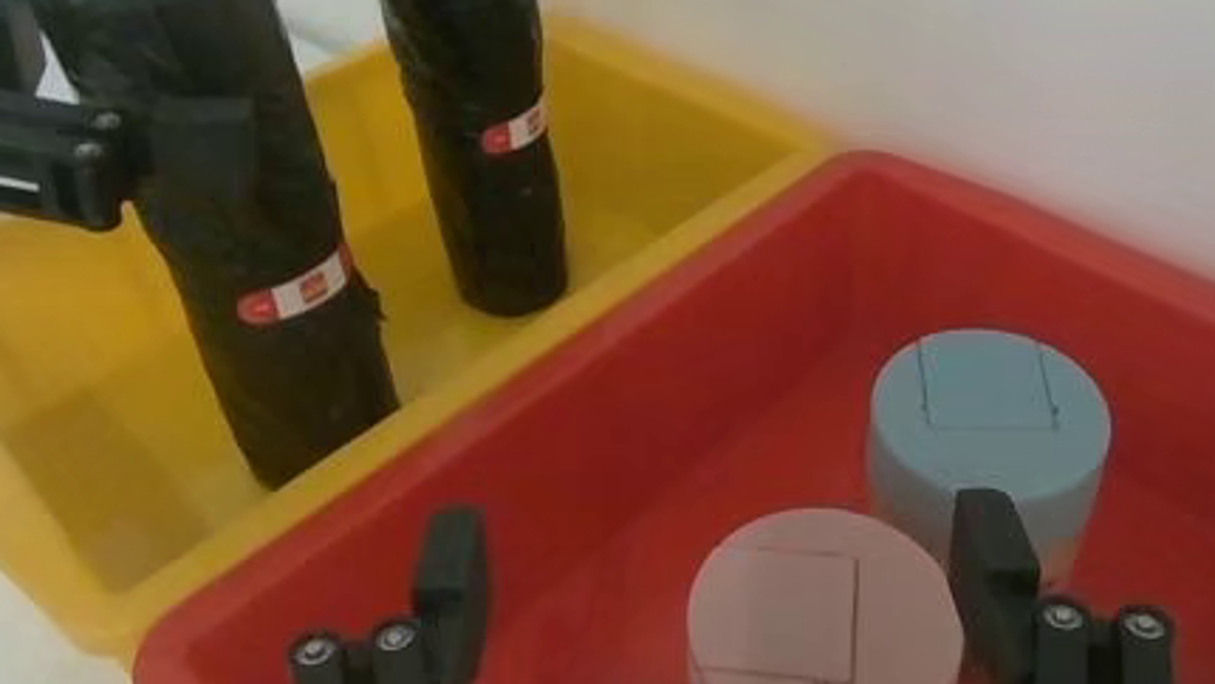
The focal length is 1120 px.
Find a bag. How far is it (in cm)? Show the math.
Location: (250, 219)
Opposite edges: (140, 213), (324, 158)
Size in the image = sqrt((324 - 140)**2 + (213 - 158)**2) = 192 px
Physical size ~ 4.4 cm
Depth = focal length * physical size / size in the image = 1120 * 4.4 / 192 = 25.7 cm
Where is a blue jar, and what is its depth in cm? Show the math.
Location: (987, 431)
Opposite edges: (868, 443), (1105, 454)
Size in the image = sqrt((1105 - 868)**2 + (454 - 443)**2) = 237 px
Physical size ~ 4.8 cm
Depth = focal length * physical size / size in the image = 1120 * 4.8 / 237 = 22.7 cm
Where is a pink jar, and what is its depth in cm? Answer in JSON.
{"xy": [815, 634], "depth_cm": 19.5}
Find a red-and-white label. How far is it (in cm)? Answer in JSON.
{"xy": [300, 289], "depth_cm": 28.4}
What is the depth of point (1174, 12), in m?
0.269
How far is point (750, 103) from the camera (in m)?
0.370
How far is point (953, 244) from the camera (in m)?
0.320
